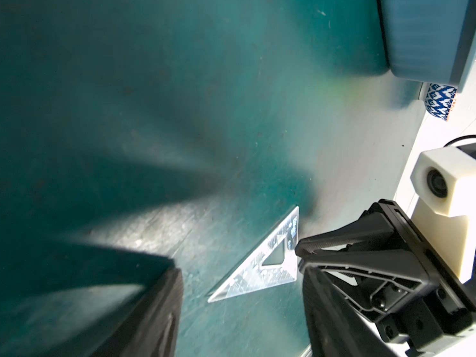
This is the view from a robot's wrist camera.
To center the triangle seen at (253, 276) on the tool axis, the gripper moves 0.7 cm right and 4.5 cm down.
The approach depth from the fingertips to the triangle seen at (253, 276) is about 3.5 cm.
